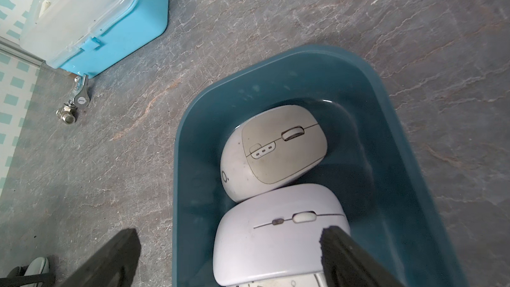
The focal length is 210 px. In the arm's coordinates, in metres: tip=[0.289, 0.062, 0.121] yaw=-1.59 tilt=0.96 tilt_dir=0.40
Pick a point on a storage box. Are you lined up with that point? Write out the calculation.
Storage box: pixel (308, 52)
Where the gripper would land if it went straight down: (277, 235)
Offset right in the image ≈ 0.040 m
Offset up in the image ≈ 0.114 m
Image right, in the arm's axes = (cos(yaw), sin(yaw)) = (cos(-1.59), sin(-1.59)) = (-0.019, -1.000)
Image up, in the arm's axes = (-sin(yaw), cos(yaw)) = (1.000, -0.019)
Move = offset right * image right + offset up * image up = 0.040 * (-0.019, -1.000) + 0.114 * (1.000, -0.019) = (0.113, -0.042) m
New position = tip + move = (0.289, 0.062) + (0.113, -0.042) = (0.402, 0.020) m
Length of the move = sqrt(0.113^2 + (-0.042)^2) = 0.121 m
Lined up (within 0.02 m)? 0.121 >= 0.02, so no
